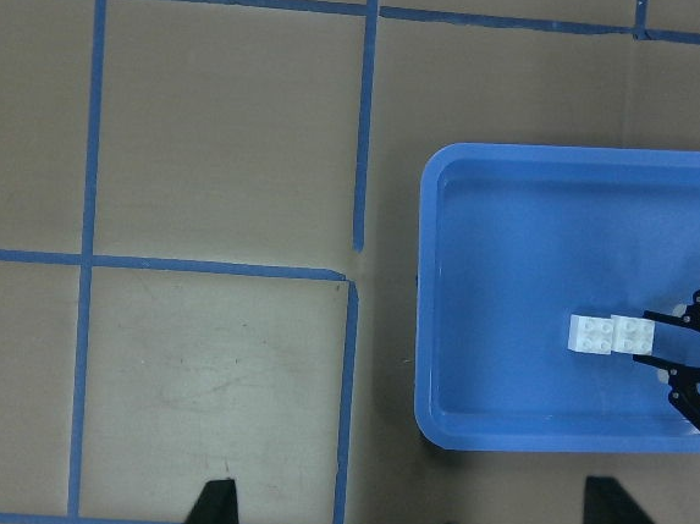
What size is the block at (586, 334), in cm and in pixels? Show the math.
Actual size ≈ 3.8 cm
Opposite edges: (570, 333), (612, 337)
Size in the image = √((612 − 570)² + (337 − 333)²) = 42 px
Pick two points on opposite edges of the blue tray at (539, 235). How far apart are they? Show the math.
Actual size ≈ 26.5 cm
Opposite edges: (583, 451), (590, 149)
Size in the image = √((590 − 583)² + (451 − 149)²) = 302 px
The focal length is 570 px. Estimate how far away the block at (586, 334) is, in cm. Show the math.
Distance from the camera = focal length × actual size / size in the image = 570 × 3.8 / 42 = 51.6 cm
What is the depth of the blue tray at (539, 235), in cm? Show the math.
Distance from the camera = focal length × actual size / size in the image = 570 × 26.5 / 302 = 50.0 cm
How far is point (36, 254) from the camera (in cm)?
50.5
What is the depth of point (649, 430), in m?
0.511
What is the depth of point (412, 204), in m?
0.516
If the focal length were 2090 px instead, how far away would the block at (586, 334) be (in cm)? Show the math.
Distance from the camera = focal length × actual size / size in the image = 2090 × 3.8 / 42 = 189.1 cm
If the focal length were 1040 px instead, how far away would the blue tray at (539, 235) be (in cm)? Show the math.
Distance from the camera = focal length × actual size / size in the image = 1040 × 26.5 / 302 = 91.3 cm
